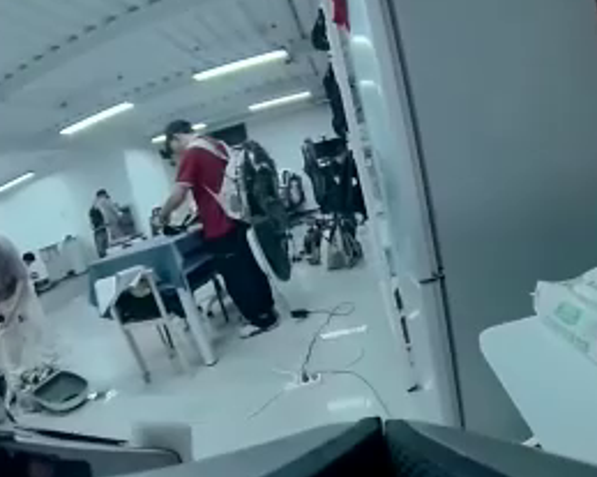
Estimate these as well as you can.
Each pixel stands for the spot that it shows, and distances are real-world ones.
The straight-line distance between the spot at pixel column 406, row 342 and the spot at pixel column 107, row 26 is 4.05 m.
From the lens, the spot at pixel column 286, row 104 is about 4.10 m away.
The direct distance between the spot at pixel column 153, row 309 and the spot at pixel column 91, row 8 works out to 2.95 m.
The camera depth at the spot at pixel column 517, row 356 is 0.30 m.
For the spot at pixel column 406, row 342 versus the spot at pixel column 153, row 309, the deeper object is the spot at pixel column 153, row 309.
